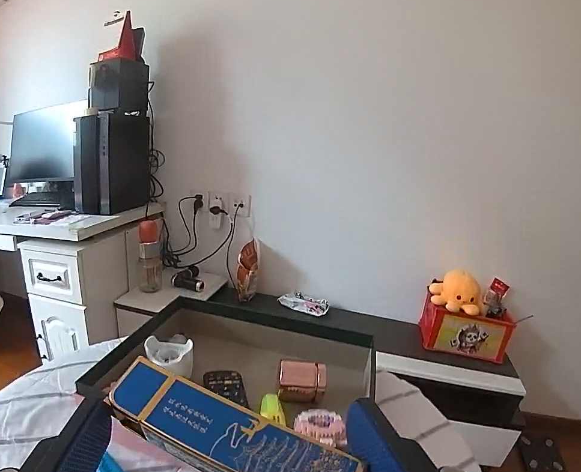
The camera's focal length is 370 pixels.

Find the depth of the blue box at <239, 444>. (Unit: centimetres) Roughly 9cm
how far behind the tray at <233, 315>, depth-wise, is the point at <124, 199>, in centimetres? Roughly 77cm
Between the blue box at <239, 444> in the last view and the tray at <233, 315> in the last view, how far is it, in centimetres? Roughly 41cm
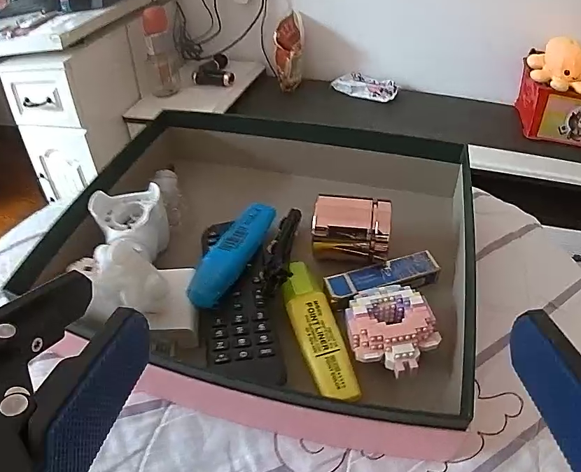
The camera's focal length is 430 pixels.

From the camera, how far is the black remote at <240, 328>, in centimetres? Roughly 25cm
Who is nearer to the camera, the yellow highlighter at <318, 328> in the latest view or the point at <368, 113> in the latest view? The yellow highlighter at <318, 328> in the latest view
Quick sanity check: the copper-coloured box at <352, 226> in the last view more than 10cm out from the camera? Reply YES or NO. YES
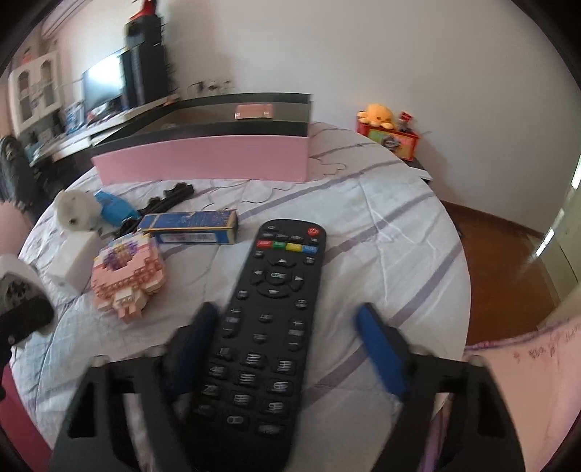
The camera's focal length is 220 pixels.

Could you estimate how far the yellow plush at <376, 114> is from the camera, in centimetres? Roughly 92cm
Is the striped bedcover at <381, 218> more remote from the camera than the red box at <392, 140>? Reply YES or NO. NO
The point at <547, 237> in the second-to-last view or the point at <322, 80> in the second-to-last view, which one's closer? The point at <547, 237> in the second-to-last view
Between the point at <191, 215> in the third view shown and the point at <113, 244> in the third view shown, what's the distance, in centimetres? Roughly 6cm
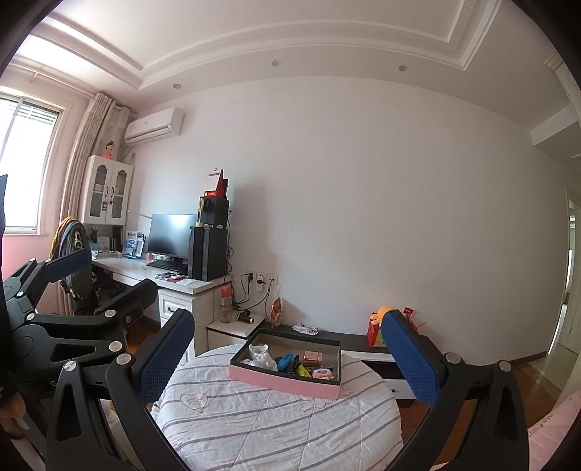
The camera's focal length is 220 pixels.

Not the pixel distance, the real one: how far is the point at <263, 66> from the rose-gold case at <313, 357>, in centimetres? Roughly 215cm
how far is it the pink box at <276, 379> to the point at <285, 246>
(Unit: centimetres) Roughly 123cm
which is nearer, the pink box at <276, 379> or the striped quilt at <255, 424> The striped quilt
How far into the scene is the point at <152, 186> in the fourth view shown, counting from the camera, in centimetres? Roughly 197cm
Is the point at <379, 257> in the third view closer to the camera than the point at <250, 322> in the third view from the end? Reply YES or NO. YES
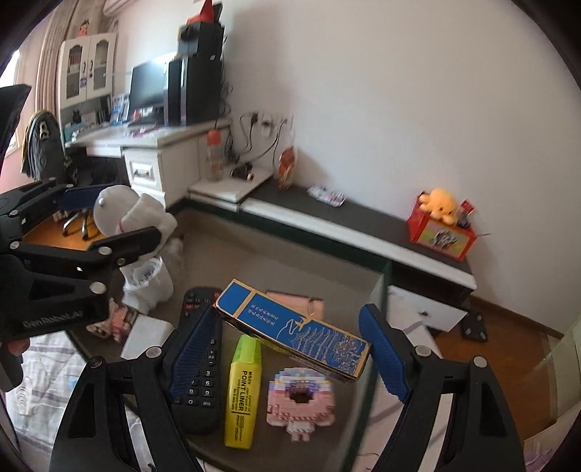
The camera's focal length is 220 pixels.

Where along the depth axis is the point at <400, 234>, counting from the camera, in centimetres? Roughly 98cm
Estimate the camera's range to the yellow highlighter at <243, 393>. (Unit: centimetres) Roughly 15cm
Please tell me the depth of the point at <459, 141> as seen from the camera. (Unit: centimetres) Roughly 74cm
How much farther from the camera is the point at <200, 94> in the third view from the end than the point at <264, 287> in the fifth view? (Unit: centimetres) 82cm
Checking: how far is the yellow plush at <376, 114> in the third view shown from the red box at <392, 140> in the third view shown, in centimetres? Roughly 16cm
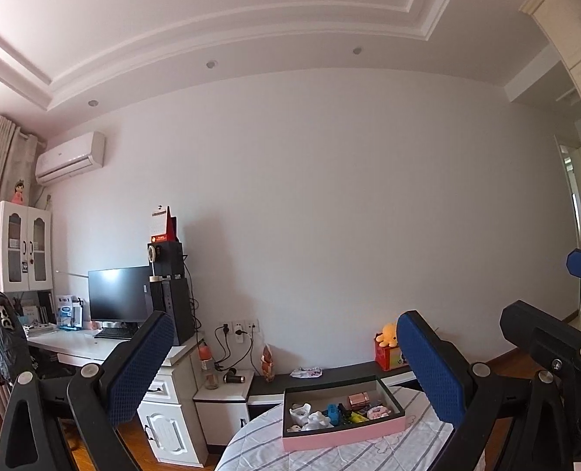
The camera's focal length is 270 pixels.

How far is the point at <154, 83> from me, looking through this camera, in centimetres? Roughly 167cm
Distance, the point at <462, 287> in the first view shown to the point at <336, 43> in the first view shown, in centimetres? Roughly 96cm
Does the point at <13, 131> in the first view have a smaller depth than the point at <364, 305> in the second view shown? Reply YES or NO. NO
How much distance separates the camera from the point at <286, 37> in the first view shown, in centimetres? Roughly 128cm
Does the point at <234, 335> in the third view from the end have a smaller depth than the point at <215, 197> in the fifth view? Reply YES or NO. NO
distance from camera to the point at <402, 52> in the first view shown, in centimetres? Roughly 122cm
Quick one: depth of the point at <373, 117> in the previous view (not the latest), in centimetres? Roughly 87cm
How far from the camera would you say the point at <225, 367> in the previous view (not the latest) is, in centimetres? Roughly 17cm
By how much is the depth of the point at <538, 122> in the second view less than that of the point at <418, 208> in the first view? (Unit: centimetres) 35cm
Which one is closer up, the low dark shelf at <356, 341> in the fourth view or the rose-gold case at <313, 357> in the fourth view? The rose-gold case
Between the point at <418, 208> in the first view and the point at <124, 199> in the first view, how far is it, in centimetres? Roughly 107cm
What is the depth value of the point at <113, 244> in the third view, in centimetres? Roughly 12cm
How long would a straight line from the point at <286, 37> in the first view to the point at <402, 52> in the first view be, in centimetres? Roughly 43cm
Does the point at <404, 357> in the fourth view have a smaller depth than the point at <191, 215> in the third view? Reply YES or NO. YES
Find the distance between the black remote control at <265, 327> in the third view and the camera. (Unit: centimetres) Roughly 9cm
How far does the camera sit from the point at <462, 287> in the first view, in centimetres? Roughly 115cm
